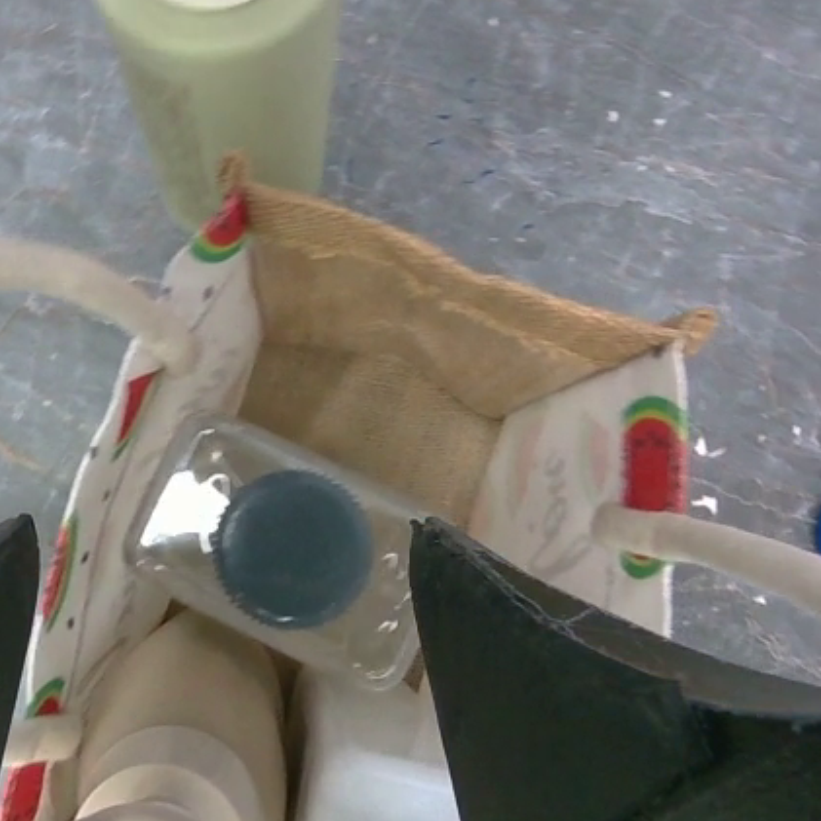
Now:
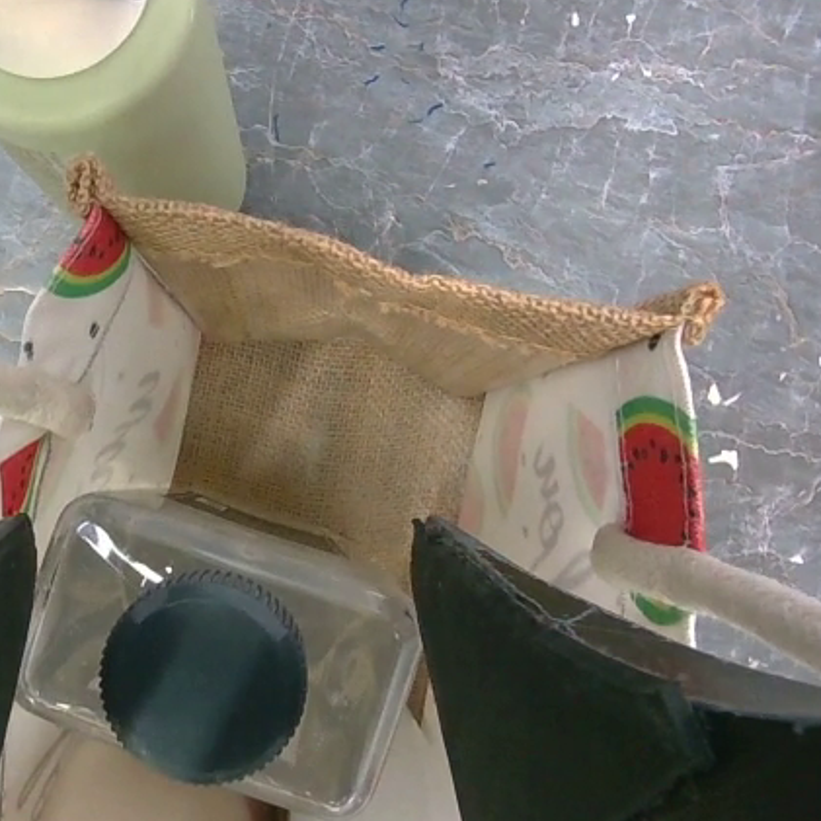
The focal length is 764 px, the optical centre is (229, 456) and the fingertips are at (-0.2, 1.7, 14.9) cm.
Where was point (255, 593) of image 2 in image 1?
[331, 483]
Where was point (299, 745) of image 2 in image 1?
[352, 621]
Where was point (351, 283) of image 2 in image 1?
[424, 281]
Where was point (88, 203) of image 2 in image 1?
[231, 186]
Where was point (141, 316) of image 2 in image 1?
[238, 296]
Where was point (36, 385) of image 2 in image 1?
[166, 322]
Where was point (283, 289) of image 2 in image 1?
[354, 293]
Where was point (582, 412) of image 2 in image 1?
[592, 417]
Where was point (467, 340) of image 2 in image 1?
[506, 345]
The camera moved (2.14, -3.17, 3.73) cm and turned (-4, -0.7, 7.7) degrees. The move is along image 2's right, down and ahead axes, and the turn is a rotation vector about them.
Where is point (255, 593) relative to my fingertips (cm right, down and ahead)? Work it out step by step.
In image 1: (331, 483)
Lens distortion: small
Corrected for the turn = (331, 483) rotated by (4, 0.7, -7.7) degrees = (340, 415)
Shift in y = 415 − 593 = -178 px
Pixels from centre = 415 − 456 = -41 px
Depth = (focal length × move down − pixels from centre × move ahead) / shift = (764 × (-3.17) − (-41) × 3.73) / (-178) = (-2421.88 − (-152.93)) / (-178) = -2268.95 / (-178) = 12.7 cm
Right of the camera = (x − centre x) × depth / focal length = (255 − 229) × 12.7 / 764 = 0.4 cm
Down from the camera = (y − centre y) × depth / focal length = (593 − 456) × 12.7 / 764 = 2.3 cm
From the fingertips = (right, down, depth) − fingertips = (0.4, 2.3, 12.7) − (-0.2, 1.7, 14.9) = (0.6, 0.6, -2.2) cm
If I closed now, would that point be between the fingertips? maybe
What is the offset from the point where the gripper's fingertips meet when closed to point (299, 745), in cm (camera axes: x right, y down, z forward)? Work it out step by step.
In image 1: (352, 621)
Lens distortion: small
Corrected for the turn = (352, 621) rotated by (4, 0.7, -7.7) degrees = (377, 548)
Shift in y = 548 − 745 = -197 px
Pixels from centre = 548 − 456 = 92 px
Depth = (focal length × move down − pixels from centre × move ahead) / shift = (764 × (-3.17) − 92 × 3.73) / (-197) = (-2421.88 − 343.16) / (-197) = -2765.04 / (-197) = 14.0 cm
Right of the camera = (x − centre x) × depth / focal length = (299 − 229) × 14.0 / 764 = 1.3 cm
Down from the camera = (y − centre y) × depth / focal length = (745 − 456) × 14.0 / 764 = 5.3 cm
From the fingertips = (right, down, depth) − fingertips = (1.3, 5.3, 14.0) − (-0.2, 1.7, 14.9) = (1.5, 3.6, -0.9) cm
If I closed now, would that point be between the fingertips? maybe
